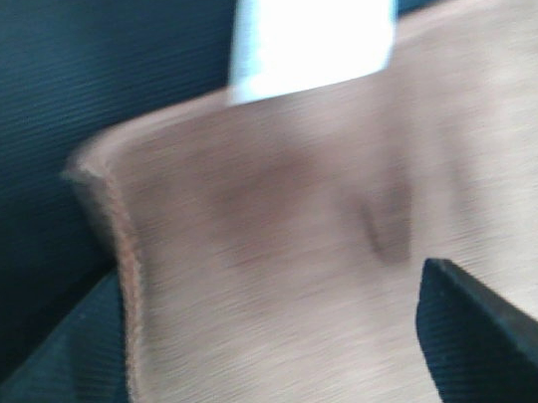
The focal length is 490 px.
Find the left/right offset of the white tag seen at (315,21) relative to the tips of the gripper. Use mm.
right: 11 millimeters
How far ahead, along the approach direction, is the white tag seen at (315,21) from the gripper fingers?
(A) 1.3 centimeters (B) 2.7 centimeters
(B)
